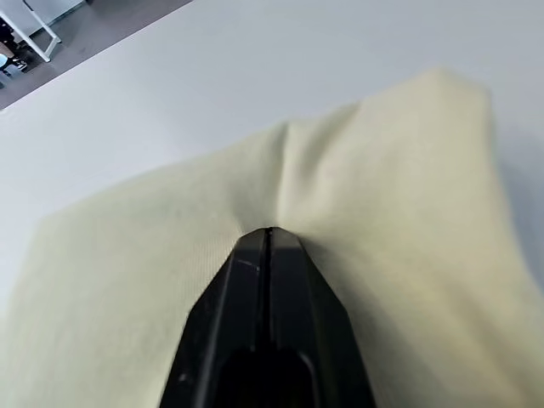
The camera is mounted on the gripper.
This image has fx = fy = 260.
[request] Is the gap between the camera and the surface at (365, 328) smaller than 3.7 cm?
(A) Yes
(B) No
[reply] (B)
[request] If I'm looking through this camera, how far away is the surface at (353, 287)?
(A) 13.6 cm
(B) 7.8 cm
[reply] (B)
[request] What's the camera depth reading for the surface at (345, 197)?
(A) 9.0 cm
(B) 14.8 cm
[reply] (A)
